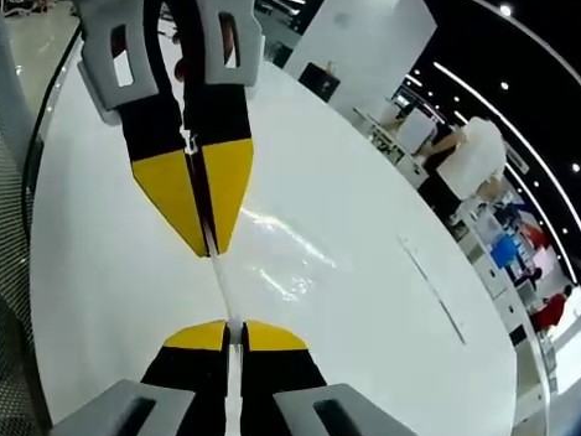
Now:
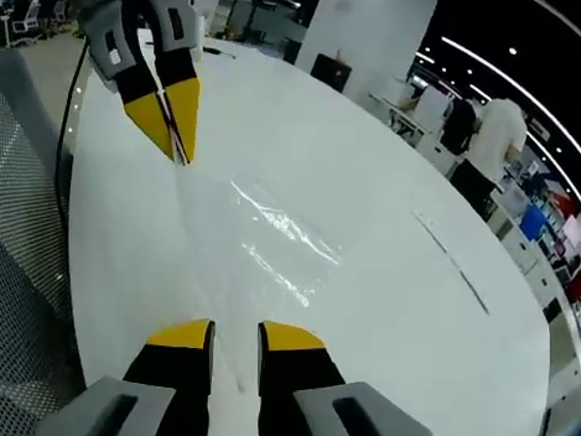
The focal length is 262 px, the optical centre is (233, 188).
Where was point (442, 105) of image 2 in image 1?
[427, 130]
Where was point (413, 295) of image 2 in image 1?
[397, 326]
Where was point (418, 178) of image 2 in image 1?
[402, 202]
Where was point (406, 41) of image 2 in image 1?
[399, 63]
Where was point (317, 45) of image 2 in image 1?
[309, 54]
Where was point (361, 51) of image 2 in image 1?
[352, 66]
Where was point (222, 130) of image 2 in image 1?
hidden
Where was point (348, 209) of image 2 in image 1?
[339, 232]
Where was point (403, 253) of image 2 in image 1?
[389, 281]
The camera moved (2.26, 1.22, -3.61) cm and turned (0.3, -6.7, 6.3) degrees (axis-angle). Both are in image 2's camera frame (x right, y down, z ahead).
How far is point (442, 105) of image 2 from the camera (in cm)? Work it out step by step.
In image 1: (427, 130)
Lens distortion: too large to triangulate
Depth ≈ 132.4 cm
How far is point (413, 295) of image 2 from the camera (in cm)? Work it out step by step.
In image 1: (397, 326)
Lens distortion: too large to triangulate
Depth ≈ 25.6 cm
